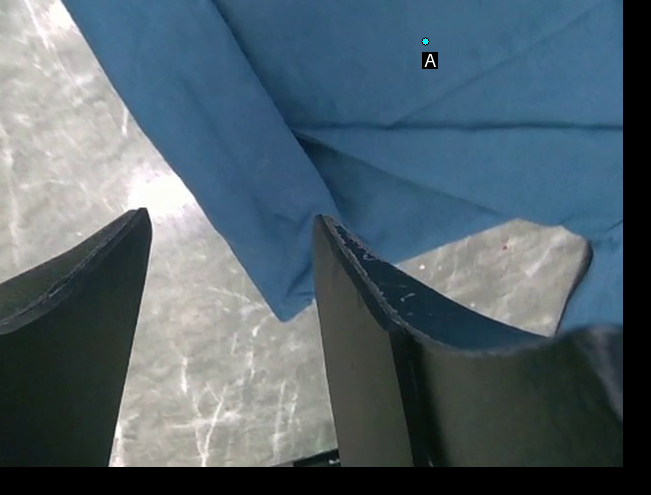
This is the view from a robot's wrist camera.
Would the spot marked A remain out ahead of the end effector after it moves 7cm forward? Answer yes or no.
Yes.
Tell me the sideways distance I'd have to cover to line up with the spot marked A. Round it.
About 10cm right, I think.
